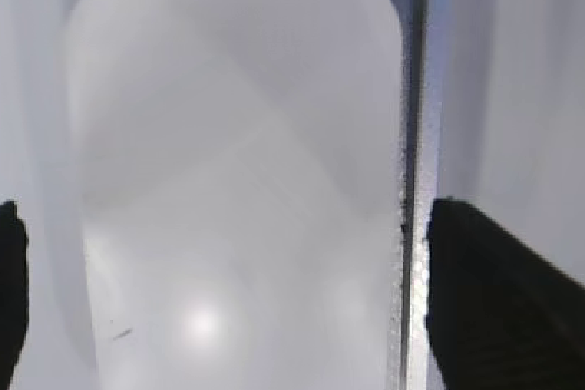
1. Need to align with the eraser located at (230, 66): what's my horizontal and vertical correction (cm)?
0.2 right / 2.3 up
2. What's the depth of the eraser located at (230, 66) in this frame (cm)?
13.5
